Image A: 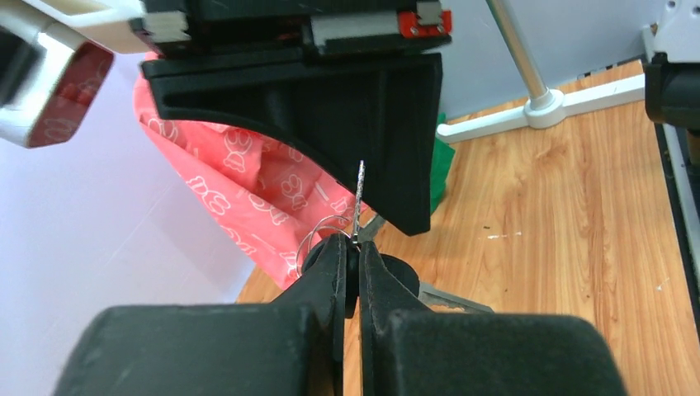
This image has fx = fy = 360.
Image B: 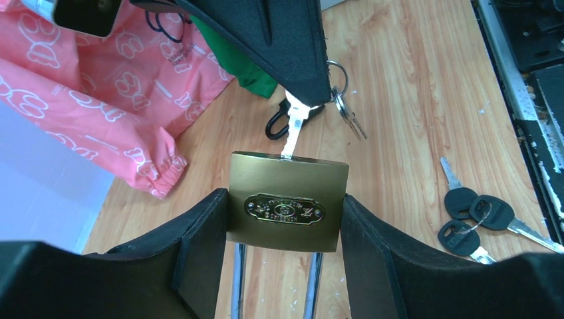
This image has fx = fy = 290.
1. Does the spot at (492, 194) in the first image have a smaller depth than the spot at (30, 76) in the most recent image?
No.
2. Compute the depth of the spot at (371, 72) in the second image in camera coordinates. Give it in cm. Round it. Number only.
37
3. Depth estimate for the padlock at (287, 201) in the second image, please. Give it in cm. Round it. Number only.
14
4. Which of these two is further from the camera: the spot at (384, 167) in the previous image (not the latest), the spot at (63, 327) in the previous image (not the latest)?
spot at (63, 327) in the previous image (not the latest)
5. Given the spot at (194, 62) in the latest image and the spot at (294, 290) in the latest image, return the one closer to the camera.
spot at (294, 290) in the latest image
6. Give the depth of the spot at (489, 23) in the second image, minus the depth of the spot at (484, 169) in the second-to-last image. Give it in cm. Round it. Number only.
-24
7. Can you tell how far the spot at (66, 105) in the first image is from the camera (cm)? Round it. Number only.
12
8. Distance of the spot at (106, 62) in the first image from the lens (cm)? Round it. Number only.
13
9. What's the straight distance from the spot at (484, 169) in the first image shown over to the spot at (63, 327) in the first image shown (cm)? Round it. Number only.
70
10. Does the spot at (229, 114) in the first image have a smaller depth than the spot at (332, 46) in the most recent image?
Yes.
